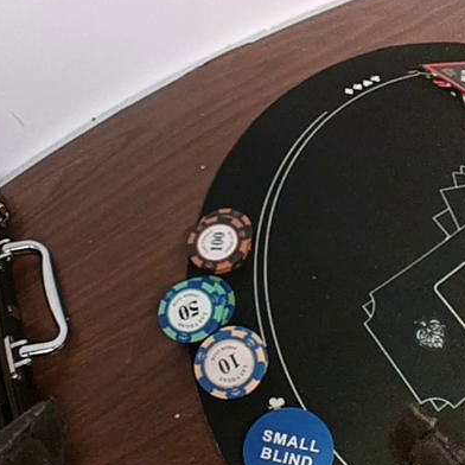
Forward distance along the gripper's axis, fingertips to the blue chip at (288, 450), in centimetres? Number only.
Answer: 5.9
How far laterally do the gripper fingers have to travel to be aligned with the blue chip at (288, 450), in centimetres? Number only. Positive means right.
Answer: 3.2
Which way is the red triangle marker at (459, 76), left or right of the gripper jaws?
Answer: right
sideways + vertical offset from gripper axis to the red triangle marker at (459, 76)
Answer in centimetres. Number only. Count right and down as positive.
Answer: (20.9, -8.5)
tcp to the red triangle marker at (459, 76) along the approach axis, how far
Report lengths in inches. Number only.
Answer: 10.7
